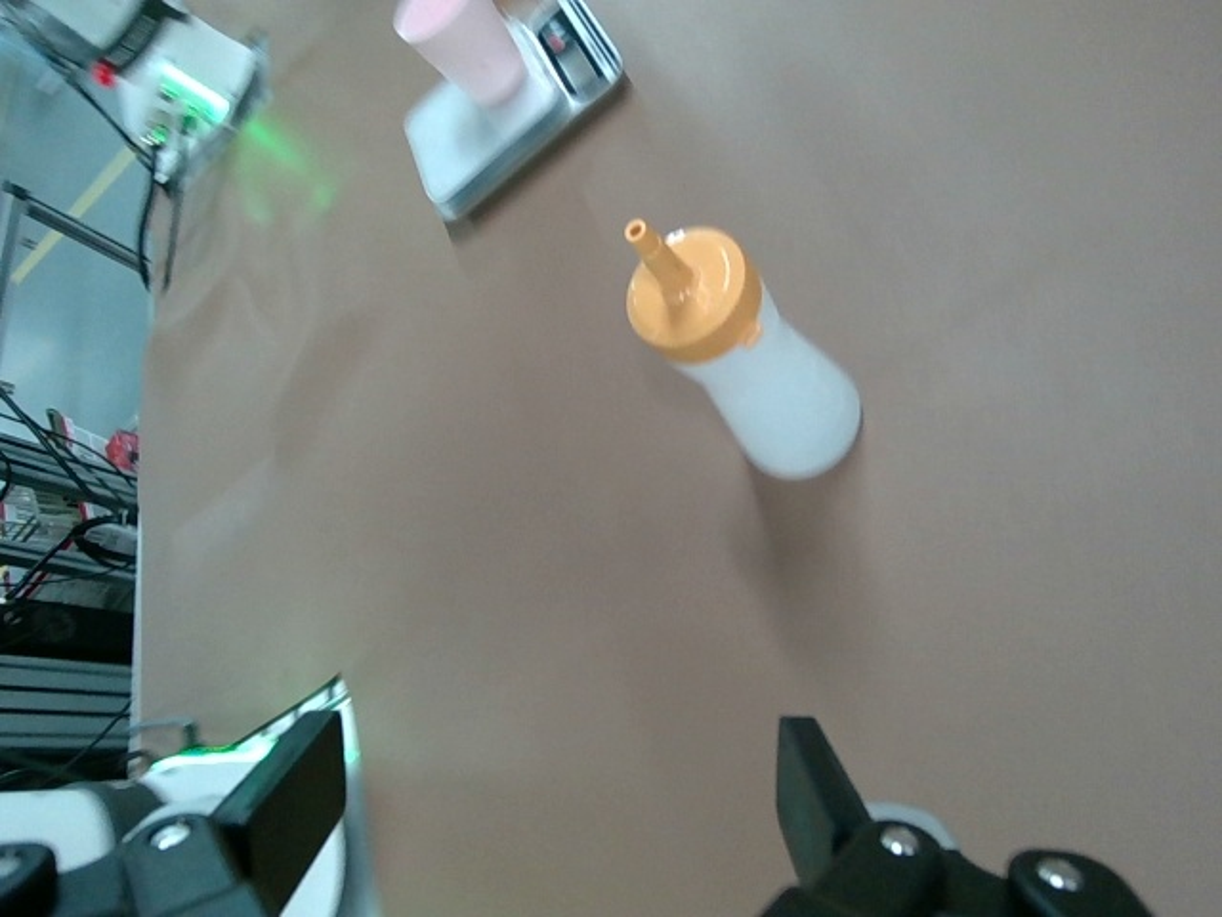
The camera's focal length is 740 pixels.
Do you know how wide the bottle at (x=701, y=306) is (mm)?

Roughly 45 mm.

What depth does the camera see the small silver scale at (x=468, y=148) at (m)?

0.630 m or so.

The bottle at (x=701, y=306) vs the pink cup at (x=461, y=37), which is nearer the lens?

The bottle is nearer the lens.

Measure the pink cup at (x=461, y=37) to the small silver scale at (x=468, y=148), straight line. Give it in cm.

approx 8.7 cm

